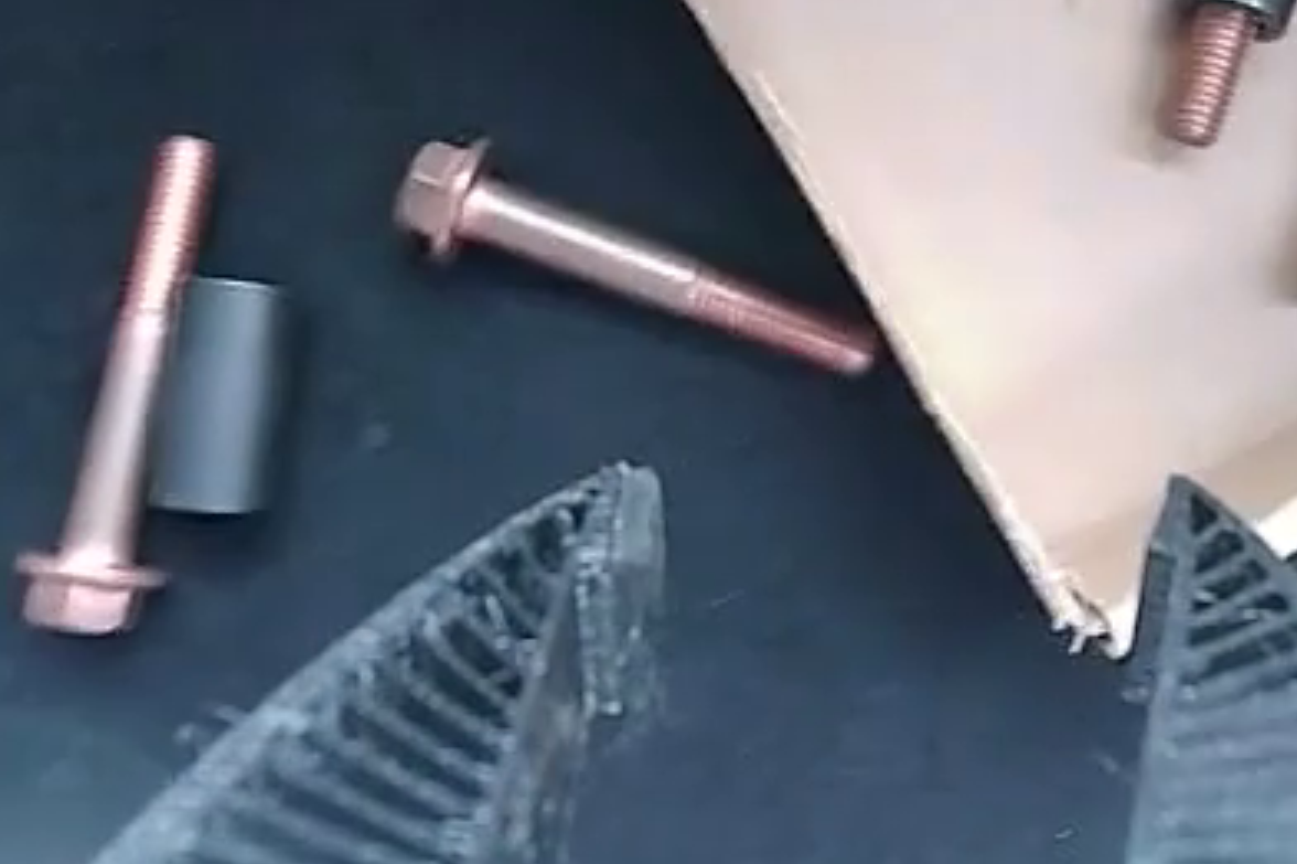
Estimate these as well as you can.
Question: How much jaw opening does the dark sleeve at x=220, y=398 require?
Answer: roughly 16 millimeters

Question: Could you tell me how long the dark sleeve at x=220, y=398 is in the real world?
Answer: roughly 35 millimeters

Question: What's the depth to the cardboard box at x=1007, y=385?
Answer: roughly 230 millimeters

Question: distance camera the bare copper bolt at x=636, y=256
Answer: roughly 227 millimeters

